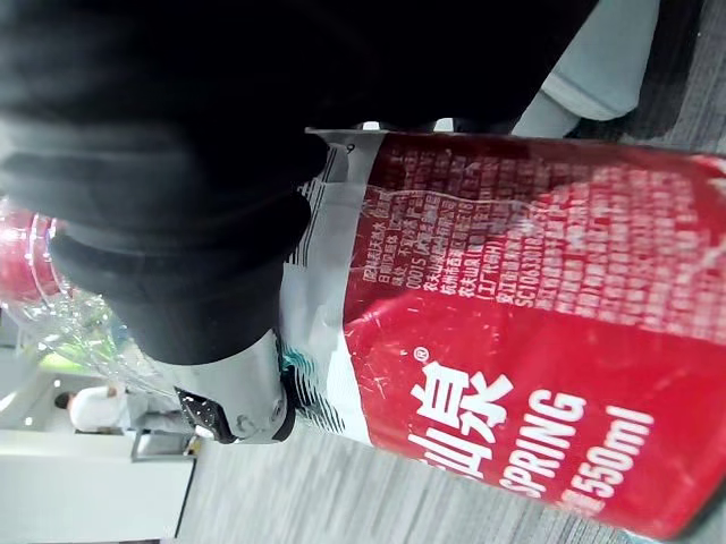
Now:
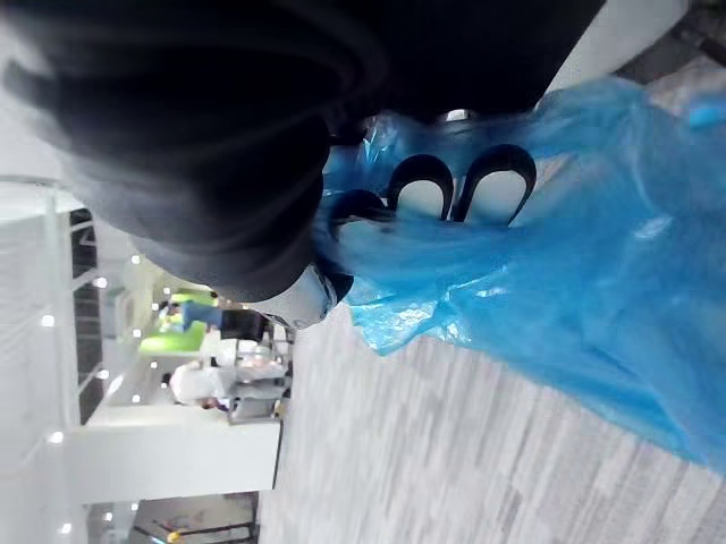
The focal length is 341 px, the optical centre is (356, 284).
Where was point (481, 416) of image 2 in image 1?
[383, 480]
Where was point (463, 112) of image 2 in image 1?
on the gripper
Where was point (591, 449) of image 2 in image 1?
[477, 530]
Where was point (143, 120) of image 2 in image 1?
on the gripper
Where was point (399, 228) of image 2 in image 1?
moved
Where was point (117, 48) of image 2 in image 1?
on the gripper
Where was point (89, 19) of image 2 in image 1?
on the gripper
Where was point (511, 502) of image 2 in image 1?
out of view
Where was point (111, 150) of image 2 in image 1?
on the gripper
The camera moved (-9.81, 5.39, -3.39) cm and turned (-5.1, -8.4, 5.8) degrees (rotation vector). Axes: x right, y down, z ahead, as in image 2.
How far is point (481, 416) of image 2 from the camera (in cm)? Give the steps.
In image 1: (383, 480)
Lens distortion: small
With the camera's turn undone = (383, 480) rotated by (5.1, 8.4, -5.8) degrees = (450, 440)
Disparity in x = 450 - 481 = -31 px
Pixels from centre = 450 - 356 = 94 px
Depth = (focal length × move right - pixels from centre × move ahead) / disparity = (341 × (-9.81) - 94 × (-3.39)) / (-31) = (-3345.21 - (-318.66)) / (-31) = -3026.55 / (-31) = 97.6 cm
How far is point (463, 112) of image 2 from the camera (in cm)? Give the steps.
In image 1: it moves with the camera, so can't triangulate
Depth ≈ 7.5 cm
